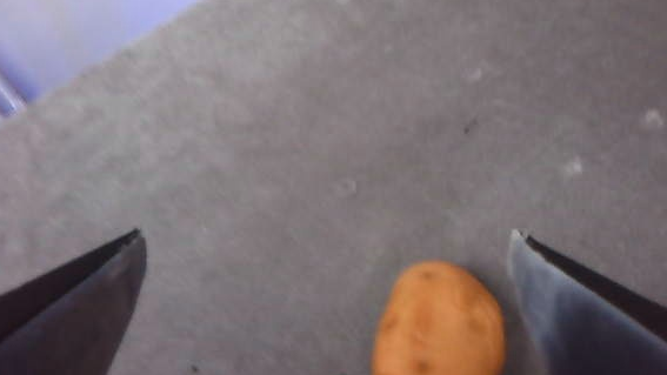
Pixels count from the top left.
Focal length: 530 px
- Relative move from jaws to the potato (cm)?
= 4.8 to the right, 10.5 down, 8.1 forward
